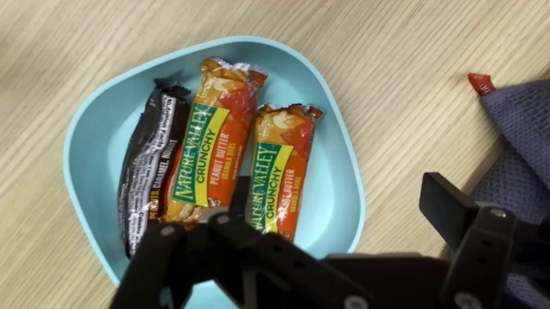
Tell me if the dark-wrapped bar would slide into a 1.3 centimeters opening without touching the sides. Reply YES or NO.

NO

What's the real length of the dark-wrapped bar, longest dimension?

11.8 centimeters

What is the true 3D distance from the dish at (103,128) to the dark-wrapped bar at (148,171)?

4.4 centimeters

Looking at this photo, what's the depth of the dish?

21.4 centimeters

